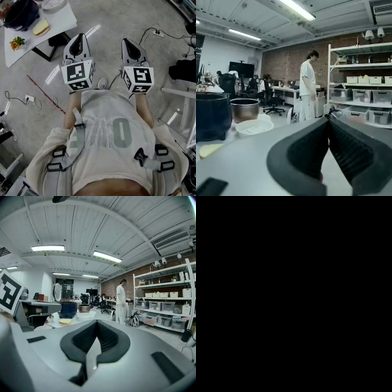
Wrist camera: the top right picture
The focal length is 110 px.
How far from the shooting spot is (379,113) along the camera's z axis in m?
1.74

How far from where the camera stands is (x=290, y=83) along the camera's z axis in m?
4.08

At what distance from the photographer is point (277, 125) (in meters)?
2.67

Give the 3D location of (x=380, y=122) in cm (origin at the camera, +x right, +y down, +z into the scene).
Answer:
(164.9, 60.3, 176.5)

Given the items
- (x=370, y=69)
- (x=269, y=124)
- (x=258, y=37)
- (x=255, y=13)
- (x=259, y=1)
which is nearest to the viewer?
(x=269, y=124)

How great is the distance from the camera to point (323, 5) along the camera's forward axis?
1816mm

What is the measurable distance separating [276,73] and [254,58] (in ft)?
5.29

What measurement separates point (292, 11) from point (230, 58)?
12.118 ft

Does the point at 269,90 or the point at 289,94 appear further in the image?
the point at 289,94

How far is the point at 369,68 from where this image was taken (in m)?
2.12

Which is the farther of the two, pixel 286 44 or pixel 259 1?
pixel 286 44

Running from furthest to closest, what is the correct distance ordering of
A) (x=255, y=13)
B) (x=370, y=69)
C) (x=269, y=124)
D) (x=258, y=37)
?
(x=258, y=37), (x=255, y=13), (x=370, y=69), (x=269, y=124)

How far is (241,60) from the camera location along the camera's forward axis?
495.4 centimetres

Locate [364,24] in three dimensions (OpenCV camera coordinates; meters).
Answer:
(1.987, -2.082, 2.155)

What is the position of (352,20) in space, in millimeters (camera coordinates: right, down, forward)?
(1581, -2148, 2193)

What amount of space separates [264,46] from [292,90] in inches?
120.91

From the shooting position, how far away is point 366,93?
192.7cm

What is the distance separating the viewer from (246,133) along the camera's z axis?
677 millimetres

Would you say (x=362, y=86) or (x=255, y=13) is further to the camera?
(x=255, y=13)

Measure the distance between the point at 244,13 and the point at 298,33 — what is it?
1.95 meters

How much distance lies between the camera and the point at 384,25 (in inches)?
63.40

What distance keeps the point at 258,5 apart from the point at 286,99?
322.6 centimetres

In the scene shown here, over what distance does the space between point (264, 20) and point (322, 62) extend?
2327mm
